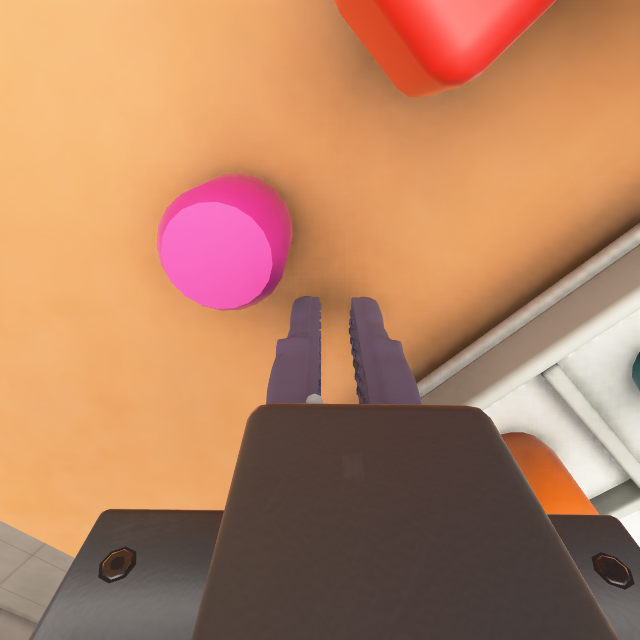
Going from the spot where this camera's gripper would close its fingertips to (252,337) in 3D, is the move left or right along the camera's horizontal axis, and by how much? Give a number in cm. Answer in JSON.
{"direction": "left", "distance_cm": 4.0}

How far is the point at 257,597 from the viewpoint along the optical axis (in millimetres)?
29

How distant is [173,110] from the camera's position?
5.93 inches

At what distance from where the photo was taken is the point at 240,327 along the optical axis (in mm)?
193

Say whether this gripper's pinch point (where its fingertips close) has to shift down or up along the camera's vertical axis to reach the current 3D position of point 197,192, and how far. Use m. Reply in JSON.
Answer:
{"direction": "up", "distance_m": 0.037}

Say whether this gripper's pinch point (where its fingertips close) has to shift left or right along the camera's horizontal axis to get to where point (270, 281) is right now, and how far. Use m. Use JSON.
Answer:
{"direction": "left", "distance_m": 0.023}

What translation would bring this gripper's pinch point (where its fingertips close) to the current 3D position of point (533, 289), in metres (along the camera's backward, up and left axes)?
(-0.015, 0.012, -0.094)

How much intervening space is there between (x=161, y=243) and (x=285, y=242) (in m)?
0.04

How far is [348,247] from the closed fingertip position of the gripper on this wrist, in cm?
3.1

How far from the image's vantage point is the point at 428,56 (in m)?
0.08

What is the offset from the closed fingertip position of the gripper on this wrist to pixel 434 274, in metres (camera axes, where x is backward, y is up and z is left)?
(-0.012, 0.019, -0.046)

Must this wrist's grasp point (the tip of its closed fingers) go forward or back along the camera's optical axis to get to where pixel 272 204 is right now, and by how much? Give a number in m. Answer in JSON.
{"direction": "back", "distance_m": 0.032}

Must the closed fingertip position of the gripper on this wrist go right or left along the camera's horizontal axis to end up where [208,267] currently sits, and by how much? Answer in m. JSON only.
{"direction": "left", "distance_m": 0.043}

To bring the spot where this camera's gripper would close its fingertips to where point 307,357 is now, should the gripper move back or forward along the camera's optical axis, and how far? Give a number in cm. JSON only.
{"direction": "back", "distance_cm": 4.9}

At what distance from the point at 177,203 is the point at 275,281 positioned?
3.9 centimetres

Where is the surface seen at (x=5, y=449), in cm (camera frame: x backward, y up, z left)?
(-23.0, -7.6, 18.5)

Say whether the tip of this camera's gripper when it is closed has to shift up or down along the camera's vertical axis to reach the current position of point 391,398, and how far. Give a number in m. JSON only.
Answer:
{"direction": "down", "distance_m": 0.023}

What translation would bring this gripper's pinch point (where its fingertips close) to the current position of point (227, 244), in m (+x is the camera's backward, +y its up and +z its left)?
(0.044, 0.022, 0.036)

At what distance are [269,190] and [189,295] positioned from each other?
0.05m

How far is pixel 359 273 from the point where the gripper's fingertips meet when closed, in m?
0.03
